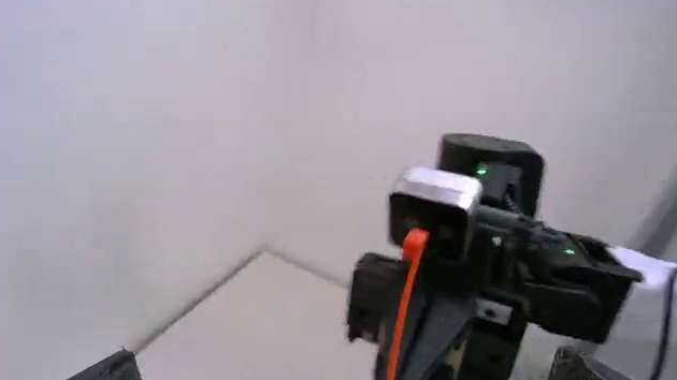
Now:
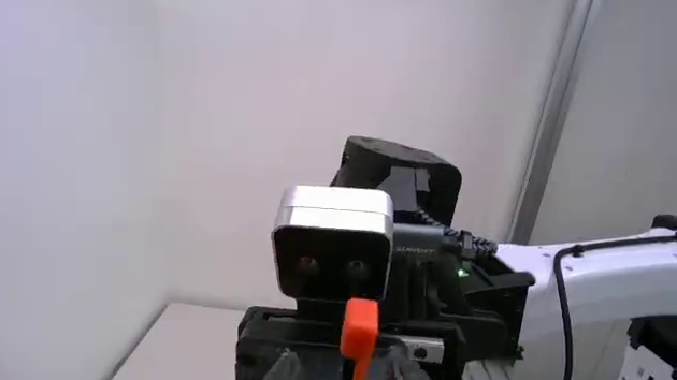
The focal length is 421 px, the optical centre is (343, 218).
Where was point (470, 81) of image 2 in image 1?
[615, 100]
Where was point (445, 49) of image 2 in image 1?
[596, 63]
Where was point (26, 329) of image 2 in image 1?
[156, 231]
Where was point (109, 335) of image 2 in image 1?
[210, 261]
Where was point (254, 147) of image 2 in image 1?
[376, 124]
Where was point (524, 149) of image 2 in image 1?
[659, 185]
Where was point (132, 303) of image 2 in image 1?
[234, 240]
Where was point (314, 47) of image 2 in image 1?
[459, 38]
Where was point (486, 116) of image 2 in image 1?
[623, 141]
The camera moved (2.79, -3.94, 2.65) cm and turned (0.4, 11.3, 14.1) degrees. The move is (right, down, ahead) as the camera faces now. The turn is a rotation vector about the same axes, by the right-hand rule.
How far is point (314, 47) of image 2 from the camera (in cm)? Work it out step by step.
Match in image 1: (459, 38)
Lens distortion: small
Corrected for the turn = (459, 38) rotated by (-0.4, -11.3, -14.1) degrees = (329, 33)
Shift in x = 329 - 314 = 15 px
Pixels from centre = 329 - 343 = -14 px
Depth = (focal length * move right - pixels from centre * move ahead) / shift = (421 * 2.79 - (-14) * 2.65) / 15 = (1174.59 - (-37.1)) / 15 = 1211.69 / 15 = 80.8 cm
